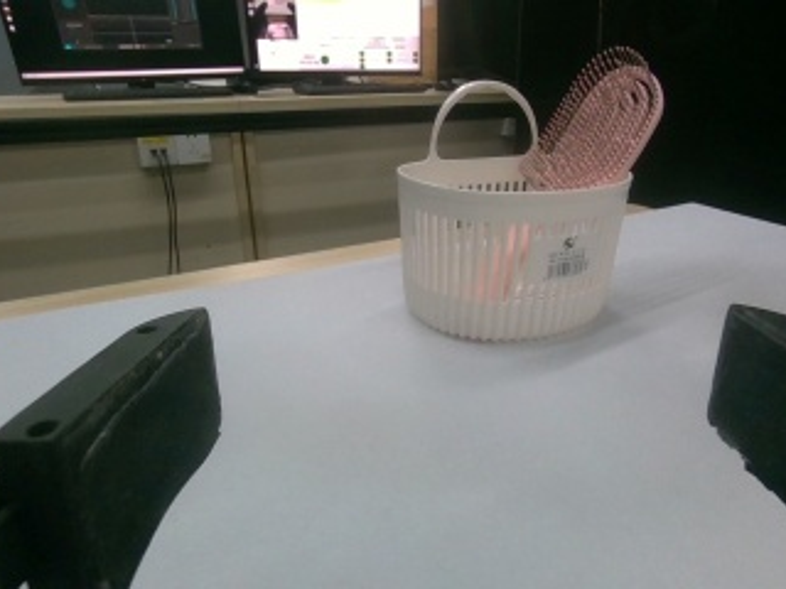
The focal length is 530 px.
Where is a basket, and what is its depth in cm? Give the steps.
Pixel: (509, 246)
Opposite edges: (398, 192), (617, 239)
Apparent span = sqrt((617 - 398)**2 + (239 - 192)**2) = 224 px
True span ~ 14.3 cm
Distance = focal length * true span / apparent span = 530 * 14.3 / 224 = 33.8 cm
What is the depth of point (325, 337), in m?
0.352
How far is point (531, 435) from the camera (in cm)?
26.2
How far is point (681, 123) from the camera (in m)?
1.137
